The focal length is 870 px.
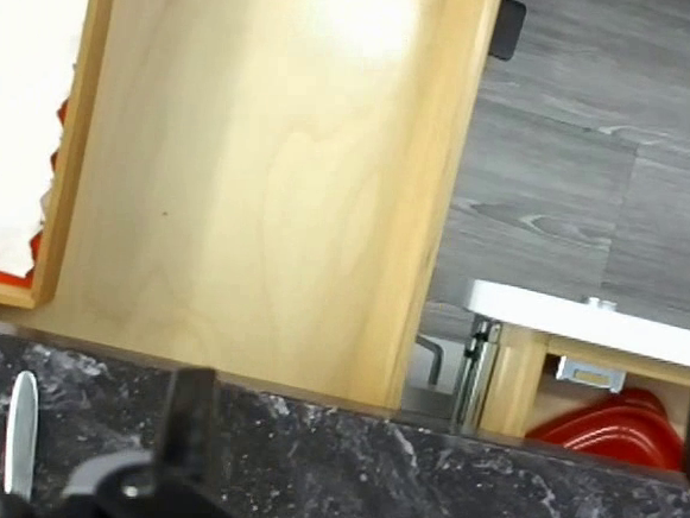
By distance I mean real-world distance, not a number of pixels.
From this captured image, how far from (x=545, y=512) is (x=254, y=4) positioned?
34.5 cm

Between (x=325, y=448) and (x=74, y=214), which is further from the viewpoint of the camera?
(x=74, y=214)

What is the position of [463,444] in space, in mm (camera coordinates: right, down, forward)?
(57, 91, 423)

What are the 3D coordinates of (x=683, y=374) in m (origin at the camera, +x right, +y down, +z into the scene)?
(0.195, 0.068, 0.514)

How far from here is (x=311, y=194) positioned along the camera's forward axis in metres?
0.56

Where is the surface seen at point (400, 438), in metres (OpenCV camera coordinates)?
(0.027, 0.087, 0.417)

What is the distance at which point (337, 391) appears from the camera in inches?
22.31

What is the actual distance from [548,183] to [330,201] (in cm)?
86.7

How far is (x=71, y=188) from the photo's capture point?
0.51m

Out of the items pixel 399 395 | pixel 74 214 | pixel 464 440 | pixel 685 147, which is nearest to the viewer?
pixel 464 440

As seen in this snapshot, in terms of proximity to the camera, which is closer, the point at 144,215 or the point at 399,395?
the point at 399,395

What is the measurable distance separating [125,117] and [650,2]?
1.08 metres

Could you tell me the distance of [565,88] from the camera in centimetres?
136.5

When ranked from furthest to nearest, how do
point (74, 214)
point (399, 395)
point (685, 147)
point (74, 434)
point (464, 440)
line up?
point (685, 147) → point (74, 214) → point (399, 395) → point (464, 440) → point (74, 434)

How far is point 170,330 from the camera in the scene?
1.798 feet

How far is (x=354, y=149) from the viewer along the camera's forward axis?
0.56 m

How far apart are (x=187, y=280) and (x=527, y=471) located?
242 millimetres

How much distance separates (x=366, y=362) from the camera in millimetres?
533

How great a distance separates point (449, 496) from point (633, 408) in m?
0.17

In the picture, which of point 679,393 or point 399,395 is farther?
point 679,393

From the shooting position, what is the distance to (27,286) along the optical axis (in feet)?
1.66

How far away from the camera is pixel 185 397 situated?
141mm

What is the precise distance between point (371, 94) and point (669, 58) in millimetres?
980
